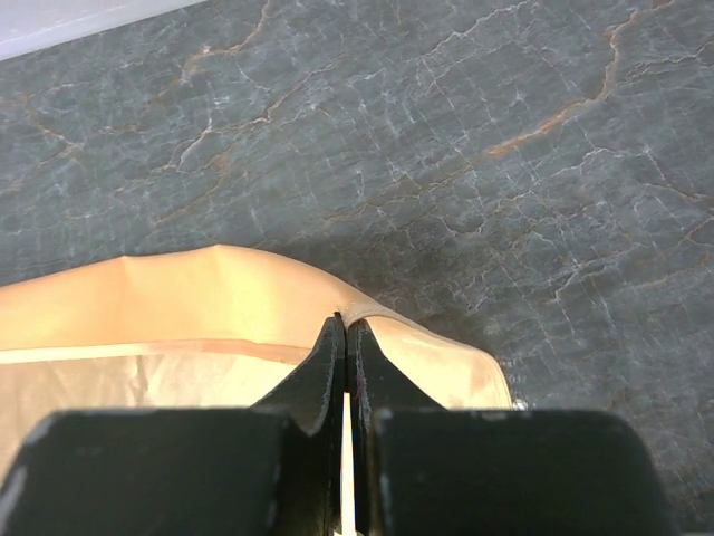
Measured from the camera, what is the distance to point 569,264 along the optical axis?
0.25 metres

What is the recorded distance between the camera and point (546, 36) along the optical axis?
0.27 meters

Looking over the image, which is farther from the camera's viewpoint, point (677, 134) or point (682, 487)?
point (677, 134)

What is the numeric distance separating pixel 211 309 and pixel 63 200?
17.4cm

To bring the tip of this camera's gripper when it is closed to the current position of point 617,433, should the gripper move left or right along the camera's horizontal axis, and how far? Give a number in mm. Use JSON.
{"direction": "right", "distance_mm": 22}

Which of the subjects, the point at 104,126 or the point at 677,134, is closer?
the point at 677,134

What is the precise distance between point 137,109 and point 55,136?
8.1 cm

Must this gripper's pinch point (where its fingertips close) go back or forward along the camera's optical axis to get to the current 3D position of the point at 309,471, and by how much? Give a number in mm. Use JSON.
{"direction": "back", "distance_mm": 100}

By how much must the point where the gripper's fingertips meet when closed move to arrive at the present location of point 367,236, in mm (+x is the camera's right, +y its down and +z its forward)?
(10, -42, 134)

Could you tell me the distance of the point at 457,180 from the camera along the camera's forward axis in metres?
0.28

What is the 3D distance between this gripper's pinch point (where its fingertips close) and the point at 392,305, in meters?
0.13

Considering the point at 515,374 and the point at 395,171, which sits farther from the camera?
the point at 395,171

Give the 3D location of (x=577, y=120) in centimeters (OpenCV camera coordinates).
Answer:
(13.5, -9.0, 26.2)

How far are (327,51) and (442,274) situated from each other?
7.03 inches

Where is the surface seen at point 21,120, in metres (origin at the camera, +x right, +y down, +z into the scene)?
(-0.286, -0.128, 0.371)

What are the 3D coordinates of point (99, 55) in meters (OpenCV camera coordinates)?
(-0.213, -0.178, 0.359)

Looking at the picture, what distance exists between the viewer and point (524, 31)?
0.28 metres

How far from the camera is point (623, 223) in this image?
0.815ft

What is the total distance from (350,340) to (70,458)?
0.09 metres

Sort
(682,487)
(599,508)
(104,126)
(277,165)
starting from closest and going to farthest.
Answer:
(599,508)
(682,487)
(277,165)
(104,126)

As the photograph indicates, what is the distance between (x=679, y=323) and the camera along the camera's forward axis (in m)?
0.23

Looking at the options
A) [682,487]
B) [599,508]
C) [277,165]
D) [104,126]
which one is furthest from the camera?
[104,126]

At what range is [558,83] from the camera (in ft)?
0.88

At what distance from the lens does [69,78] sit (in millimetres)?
364

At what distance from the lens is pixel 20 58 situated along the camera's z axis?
1.248 ft

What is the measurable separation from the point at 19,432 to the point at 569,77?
17.58 inches

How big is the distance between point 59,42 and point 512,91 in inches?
14.83
